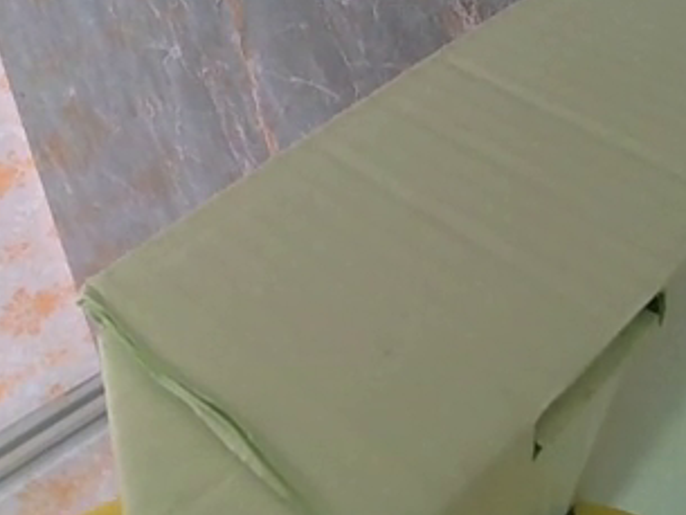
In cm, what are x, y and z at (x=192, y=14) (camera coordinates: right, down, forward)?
(-4.7, -7.6, 27.5)

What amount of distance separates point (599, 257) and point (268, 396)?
34 millimetres

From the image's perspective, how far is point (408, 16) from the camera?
0.623 ft

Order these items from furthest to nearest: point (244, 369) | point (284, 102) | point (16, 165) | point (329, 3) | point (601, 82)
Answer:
point (16, 165) → point (284, 102) → point (329, 3) → point (601, 82) → point (244, 369)

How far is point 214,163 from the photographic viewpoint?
32.4 centimetres

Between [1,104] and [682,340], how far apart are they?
1.698 ft

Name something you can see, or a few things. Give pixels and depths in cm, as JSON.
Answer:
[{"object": "box", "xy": [516, 248], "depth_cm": 8.7}]

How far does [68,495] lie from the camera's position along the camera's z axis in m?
0.768

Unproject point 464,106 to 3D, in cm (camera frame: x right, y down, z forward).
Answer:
(1.4, -1.8, 10.3)

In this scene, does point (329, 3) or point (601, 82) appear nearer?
point (601, 82)

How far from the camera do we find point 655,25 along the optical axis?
11.0 cm

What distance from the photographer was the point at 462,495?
0.071 m

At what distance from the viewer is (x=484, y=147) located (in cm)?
9.8

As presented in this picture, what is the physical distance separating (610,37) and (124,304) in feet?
0.223

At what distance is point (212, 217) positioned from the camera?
0.307ft

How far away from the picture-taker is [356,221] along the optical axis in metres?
0.092

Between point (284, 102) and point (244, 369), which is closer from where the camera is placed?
point (244, 369)

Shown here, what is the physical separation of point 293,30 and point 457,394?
173mm
